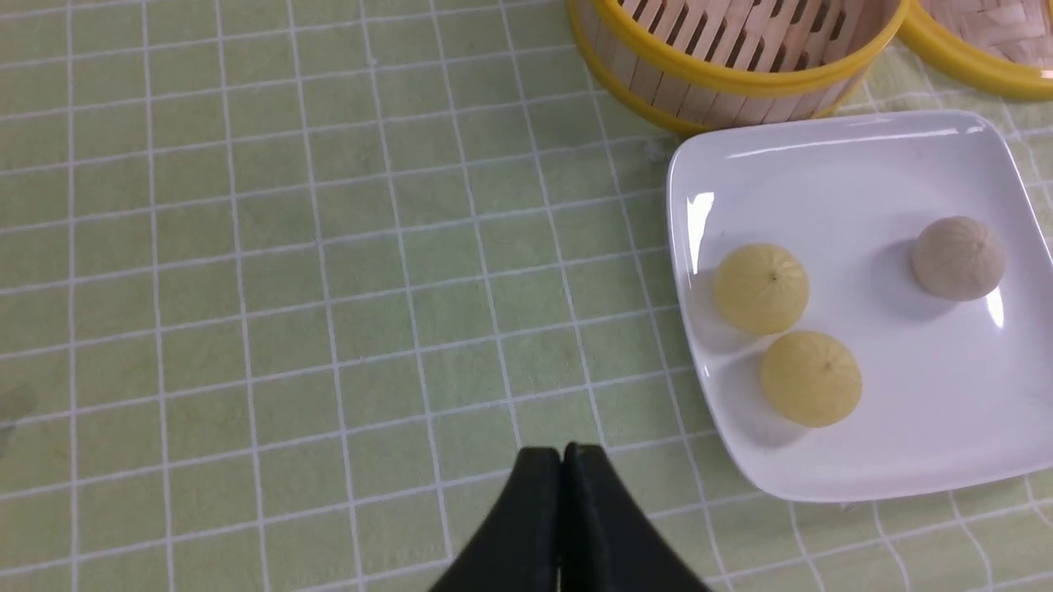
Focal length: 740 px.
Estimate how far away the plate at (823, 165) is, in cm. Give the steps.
Actual size ≈ 24.7 cm
Edges: (844, 117), (889, 497)
Size in the image = √((889 − 844)² + (497 − 117)²) = 383 px
Depth = focal length × actual size / size in the image = 740 × 24.7 / 383 = 47.7 cm
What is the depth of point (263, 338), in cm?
44.4
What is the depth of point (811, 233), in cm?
48.6
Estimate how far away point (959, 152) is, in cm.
50.3
